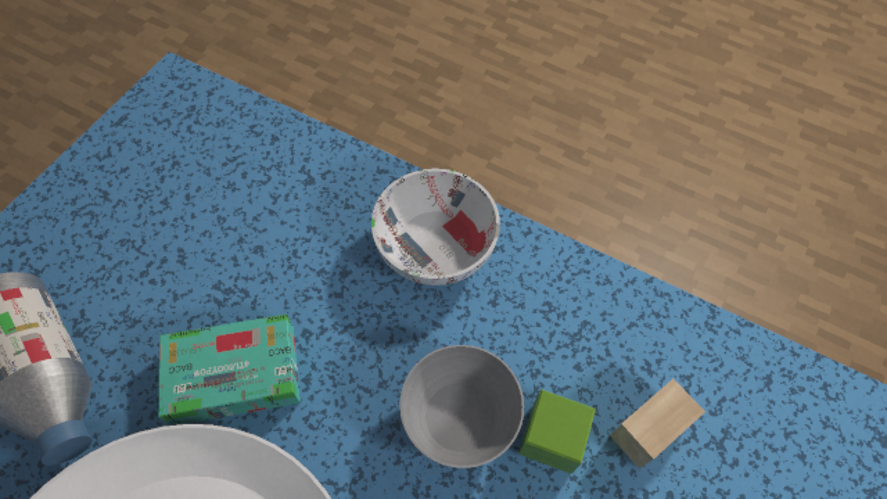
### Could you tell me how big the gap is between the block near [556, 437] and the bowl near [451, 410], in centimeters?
0.5

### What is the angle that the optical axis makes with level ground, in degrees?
61

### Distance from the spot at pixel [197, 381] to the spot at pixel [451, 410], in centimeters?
17.6

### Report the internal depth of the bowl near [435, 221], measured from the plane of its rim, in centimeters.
3.4

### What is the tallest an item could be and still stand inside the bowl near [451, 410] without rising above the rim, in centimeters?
3.3

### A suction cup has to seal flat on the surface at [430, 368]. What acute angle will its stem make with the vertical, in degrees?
68

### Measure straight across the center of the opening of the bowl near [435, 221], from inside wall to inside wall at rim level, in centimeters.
9.3

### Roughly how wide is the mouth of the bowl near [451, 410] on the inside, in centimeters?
8.0

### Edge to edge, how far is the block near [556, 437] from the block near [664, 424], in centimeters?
1.9

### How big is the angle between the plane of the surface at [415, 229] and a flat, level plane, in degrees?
0

